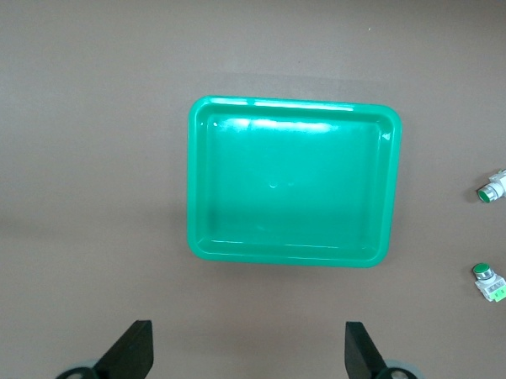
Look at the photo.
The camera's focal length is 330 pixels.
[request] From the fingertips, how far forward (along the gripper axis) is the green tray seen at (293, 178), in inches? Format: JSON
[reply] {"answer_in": 15.4}
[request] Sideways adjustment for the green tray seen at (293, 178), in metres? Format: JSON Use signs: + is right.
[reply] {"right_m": 0.048}
